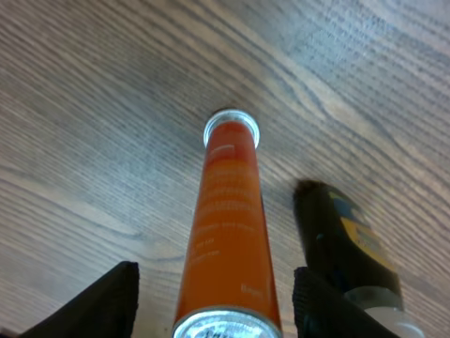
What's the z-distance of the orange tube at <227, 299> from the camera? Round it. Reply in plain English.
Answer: Roughly 0.07 m from the viewpoint.
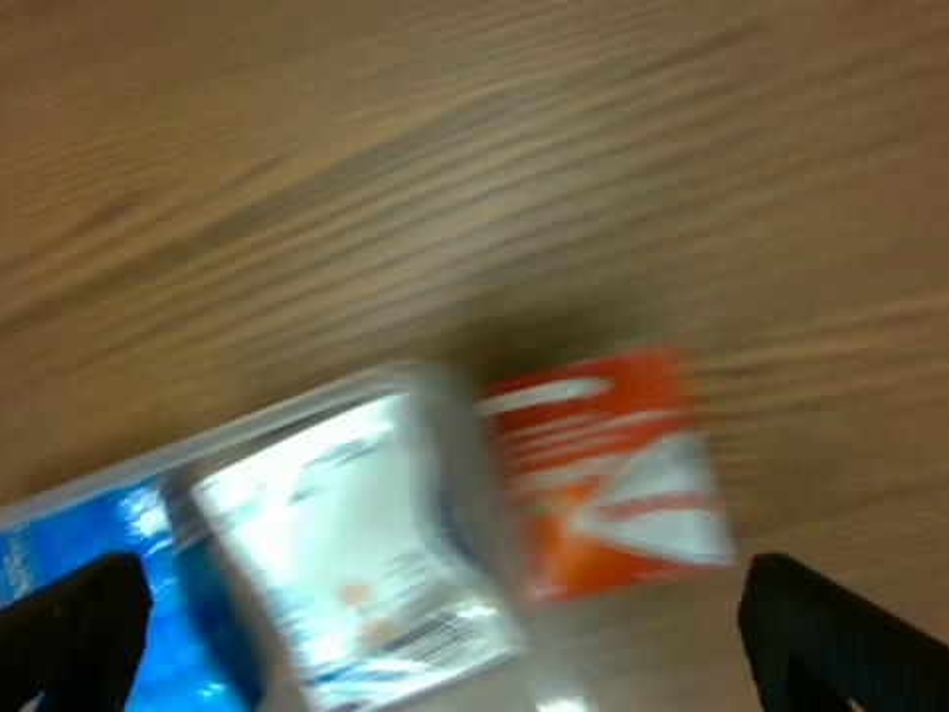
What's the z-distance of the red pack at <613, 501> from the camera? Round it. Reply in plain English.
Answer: Roughly 0.23 m from the viewpoint.
